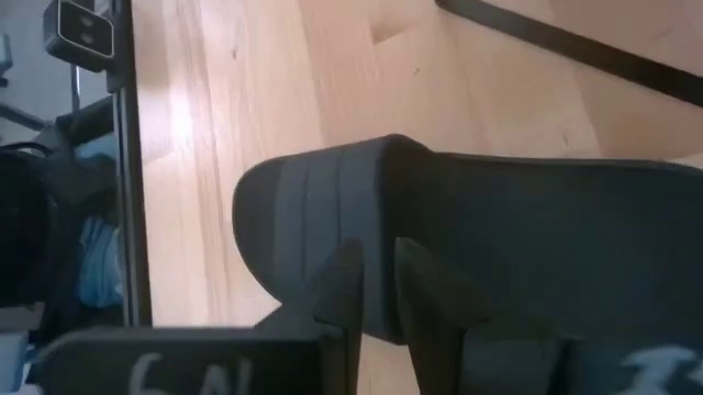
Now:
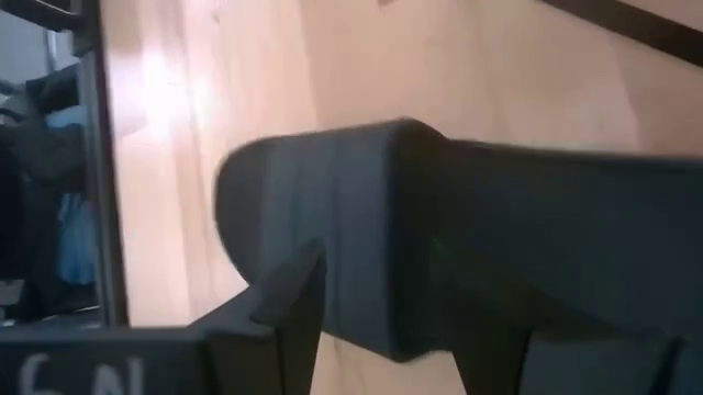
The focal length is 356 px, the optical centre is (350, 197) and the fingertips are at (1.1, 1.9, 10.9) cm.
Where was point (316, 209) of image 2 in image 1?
[322, 215]
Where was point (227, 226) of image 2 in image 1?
[245, 239]
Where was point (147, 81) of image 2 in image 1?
[173, 113]
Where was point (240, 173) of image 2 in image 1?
[255, 190]
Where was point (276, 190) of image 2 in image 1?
[286, 203]
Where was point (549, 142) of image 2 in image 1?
[522, 152]
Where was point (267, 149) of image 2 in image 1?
[279, 166]
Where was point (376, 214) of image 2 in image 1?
[372, 216]
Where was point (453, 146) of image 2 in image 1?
[435, 157]
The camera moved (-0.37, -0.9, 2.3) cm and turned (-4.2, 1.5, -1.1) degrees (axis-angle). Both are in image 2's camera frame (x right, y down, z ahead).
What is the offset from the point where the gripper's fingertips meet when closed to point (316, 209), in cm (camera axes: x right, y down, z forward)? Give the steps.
Match in image 1: (322, 215)
Lens distortion: small
Without the rotation = (322, 215) rotated by (4.2, -1.5, 1.1) degrees = (313, 188)
Parallax in y = 188 - 209 = -21 px
Pixels from centre = 188 - 197 = -9 px
Depth = (focal length * move down - pixels from centre * move ahead) / parallax = (356 * (-0.9) - (-9) * 2.3) / (-21) = (-320.4 - (-20.7)) / (-21) = -299.7 / (-21) = 14.3 cm
Right of the camera = (x - centre x) * depth / focal length = (316 - 350) * 14.3 / 356 = -1.4 cm
Down from the camera = (y - centre y) * depth / focal length = (209 - 197) * 14.3 / 356 = 0.5 cm
Offset = (right, down, depth) - fingertips = (-1.4, 0.5, 14.3) - (1.1, 1.9, 10.9) = (-2.5, -1.4, 3.4) cm
If I closed now, would that point be between the fingertips? no
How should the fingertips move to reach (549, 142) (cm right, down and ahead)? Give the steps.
Match in image 1: (522, 152)
Lens distortion: small
Without the rotation = (522, 152) rotated by (4.2, -1.5, 1.1) degrees = (514, 129)
Parallax in x = 514 - 549 = -35 px
Pixels from centre = 514 - 350 = 164 px
Depth = (focal length * move right - pixels from centre * move ahead) / parallax = (356 * (-0.37) - 164 * 2.3) / (-35) = (-131.72 - 377.2) / (-35) = -508.92 / (-35) = 14.5 cm
Right of the camera = (x - centre x) * depth / focal length = (549 - 350) * 14.5 / 356 = 8.1 cm
Down from the camera = (y - centre y) * depth / focal length = (142 - 197) * 14.5 / 356 = -2.2 cm
Offset = (right, down, depth) - fingertips = (8.1, -2.2, 14.5) - (1.1, 1.9, 10.9) = (7.0, -4.1, 3.6) cm
If I closed now, would that point be between the fingertips? no
